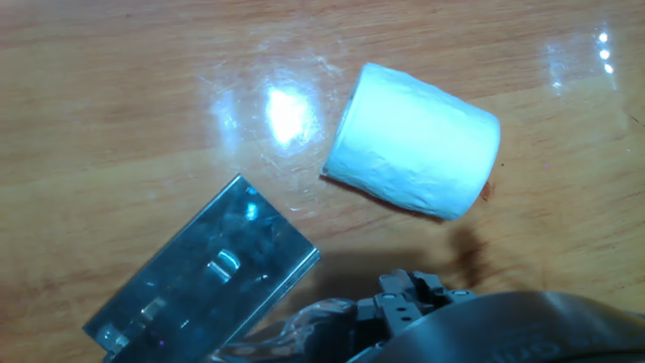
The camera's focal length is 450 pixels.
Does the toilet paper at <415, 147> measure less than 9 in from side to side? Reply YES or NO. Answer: YES
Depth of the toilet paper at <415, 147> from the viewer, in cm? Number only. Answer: 32
